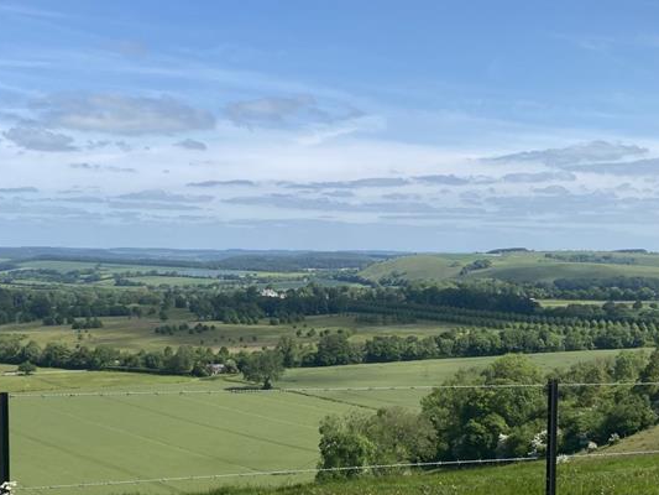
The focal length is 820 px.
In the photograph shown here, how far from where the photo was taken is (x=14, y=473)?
40.9 meters

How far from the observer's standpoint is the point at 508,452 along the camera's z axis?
48471 mm

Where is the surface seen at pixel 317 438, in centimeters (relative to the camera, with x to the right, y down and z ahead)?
(-87, 1362, 5736)

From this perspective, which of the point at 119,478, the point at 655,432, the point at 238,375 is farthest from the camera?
the point at 238,375

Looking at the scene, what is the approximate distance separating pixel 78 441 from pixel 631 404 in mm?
36609

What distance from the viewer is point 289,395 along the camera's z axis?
6567 centimetres

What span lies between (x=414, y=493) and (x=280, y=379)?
5726cm

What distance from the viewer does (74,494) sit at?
3324 cm

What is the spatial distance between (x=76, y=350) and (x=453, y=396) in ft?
119

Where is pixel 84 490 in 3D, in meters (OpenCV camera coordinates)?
(-10.54, 10.49, 34.68)

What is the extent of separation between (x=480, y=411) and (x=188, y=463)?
19.2 meters

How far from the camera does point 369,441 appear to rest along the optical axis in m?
53.8

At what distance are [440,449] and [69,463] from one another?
25299mm

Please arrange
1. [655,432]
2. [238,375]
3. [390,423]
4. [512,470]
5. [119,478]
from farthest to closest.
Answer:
1. [238,375]
2. [390,423]
3. [655,432]
4. [119,478]
5. [512,470]

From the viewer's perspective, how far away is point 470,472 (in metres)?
26.8

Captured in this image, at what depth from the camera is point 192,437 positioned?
5001 centimetres

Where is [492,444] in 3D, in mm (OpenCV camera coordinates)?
(10346, 12534, 50946)

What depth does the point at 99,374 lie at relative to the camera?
194ft

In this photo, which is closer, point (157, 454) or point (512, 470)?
point (512, 470)

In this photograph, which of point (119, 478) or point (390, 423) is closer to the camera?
point (119, 478)

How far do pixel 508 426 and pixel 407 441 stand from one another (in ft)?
34.4

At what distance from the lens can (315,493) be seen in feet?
59.0

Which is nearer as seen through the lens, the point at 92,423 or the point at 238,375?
the point at 92,423
